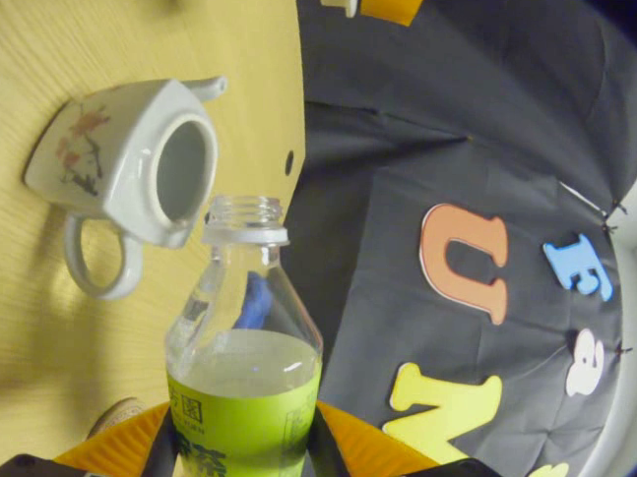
The range from the camera to the spot at pixel x=361, y=458 is 8.0 cm.
Measured point to point, the spot at pixel x=336, y=430 and the spot at pixel x=191, y=435 are 5.5 cm apart.
Of the spot at pixel x=501, y=295 and the spot at pixel x=336, y=430, the one with the larger depth is the spot at pixel x=501, y=295.
In this image, the depth of the spot at pixel x=448, y=94 is roughly 82.1 cm.
The distance between the lens and the spot at pixel x=148, y=443 is 7.5 cm.
